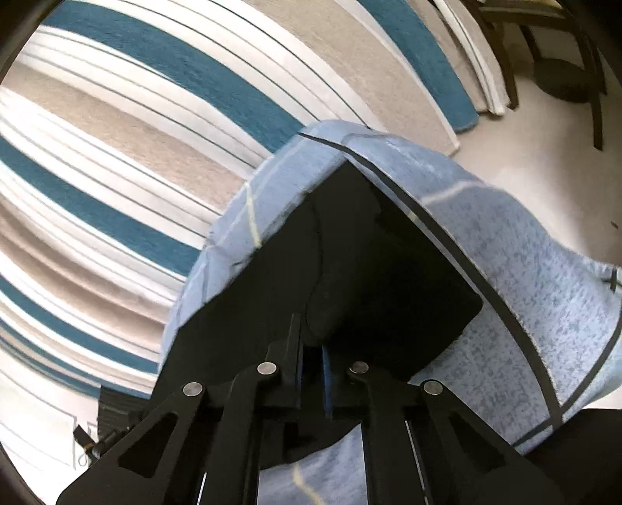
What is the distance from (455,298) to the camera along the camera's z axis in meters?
0.10

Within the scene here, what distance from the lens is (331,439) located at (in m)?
0.12

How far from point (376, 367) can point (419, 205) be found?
0.375 feet

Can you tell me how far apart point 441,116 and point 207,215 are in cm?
71.8

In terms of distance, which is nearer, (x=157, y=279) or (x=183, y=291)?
(x=183, y=291)

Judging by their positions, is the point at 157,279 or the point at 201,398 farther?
the point at 157,279

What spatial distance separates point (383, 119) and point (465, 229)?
54.0cm

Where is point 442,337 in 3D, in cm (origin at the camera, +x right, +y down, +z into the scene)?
(6.7, 3.8, 10.2)

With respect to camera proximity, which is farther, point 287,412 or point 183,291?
point 183,291

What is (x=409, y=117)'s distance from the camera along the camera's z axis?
0.51m

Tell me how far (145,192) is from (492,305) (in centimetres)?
69.8

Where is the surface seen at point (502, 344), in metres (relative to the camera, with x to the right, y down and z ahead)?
(0.091, 0.039, 0.081)

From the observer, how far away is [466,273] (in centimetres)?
10.9

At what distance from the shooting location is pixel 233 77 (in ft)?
1.26

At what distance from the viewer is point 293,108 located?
1.569ft

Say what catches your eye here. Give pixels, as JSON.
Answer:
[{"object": "pants", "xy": [389, 280]}, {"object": "blue cloth", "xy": [525, 295]}]

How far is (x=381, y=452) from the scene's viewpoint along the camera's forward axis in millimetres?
43

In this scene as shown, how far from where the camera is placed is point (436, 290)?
0.348 feet
